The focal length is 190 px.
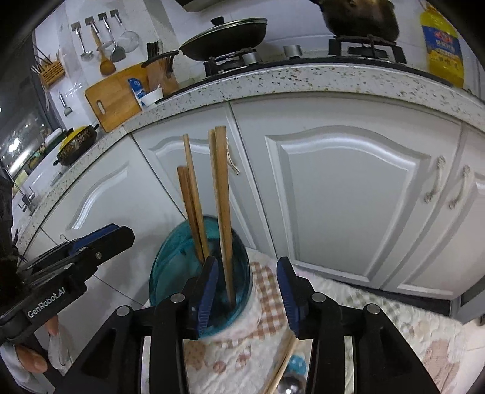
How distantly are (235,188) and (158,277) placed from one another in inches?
14.12

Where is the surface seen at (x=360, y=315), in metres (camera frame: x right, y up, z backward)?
(0.054, -0.047, -0.066)

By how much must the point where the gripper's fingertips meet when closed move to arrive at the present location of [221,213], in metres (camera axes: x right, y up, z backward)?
(-0.021, 0.038, -0.036)

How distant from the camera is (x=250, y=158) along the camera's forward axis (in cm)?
40.9

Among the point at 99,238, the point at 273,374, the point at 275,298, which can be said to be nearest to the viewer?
the point at 99,238

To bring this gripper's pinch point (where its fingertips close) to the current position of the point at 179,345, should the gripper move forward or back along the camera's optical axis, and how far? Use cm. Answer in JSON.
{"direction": "back", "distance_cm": 7.6}

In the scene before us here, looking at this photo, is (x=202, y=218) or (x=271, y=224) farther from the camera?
(x=271, y=224)

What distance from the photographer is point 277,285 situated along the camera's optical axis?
0.865ft

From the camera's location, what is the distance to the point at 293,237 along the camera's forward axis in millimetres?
562

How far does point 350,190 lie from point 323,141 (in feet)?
0.389

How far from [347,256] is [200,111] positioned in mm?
556

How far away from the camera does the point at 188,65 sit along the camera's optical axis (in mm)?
770

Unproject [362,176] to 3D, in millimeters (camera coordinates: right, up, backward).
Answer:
(223, 73, -296)

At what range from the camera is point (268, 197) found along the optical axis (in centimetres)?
48.1

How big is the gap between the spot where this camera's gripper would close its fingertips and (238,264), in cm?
5.1

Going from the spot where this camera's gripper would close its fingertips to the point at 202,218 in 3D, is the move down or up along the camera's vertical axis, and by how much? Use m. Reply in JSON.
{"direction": "up", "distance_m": 0.033}

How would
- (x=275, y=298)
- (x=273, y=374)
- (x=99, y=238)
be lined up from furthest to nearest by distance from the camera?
1. (x=275, y=298)
2. (x=273, y=374)
3. (x=99, y=238)

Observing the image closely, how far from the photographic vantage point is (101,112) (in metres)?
0.582

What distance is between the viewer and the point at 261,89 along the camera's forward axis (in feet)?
0.808

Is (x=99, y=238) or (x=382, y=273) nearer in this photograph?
(x=99, y=238)

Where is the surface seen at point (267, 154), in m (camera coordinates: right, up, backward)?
(0.048, 0.128, -0.375)

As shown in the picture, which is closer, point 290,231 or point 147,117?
point 147,117

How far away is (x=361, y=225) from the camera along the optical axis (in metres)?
0.385

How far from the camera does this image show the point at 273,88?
0.236 meters

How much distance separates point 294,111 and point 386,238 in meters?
0.374

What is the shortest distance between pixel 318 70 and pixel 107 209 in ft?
2.300

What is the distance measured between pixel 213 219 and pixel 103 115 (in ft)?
2.908
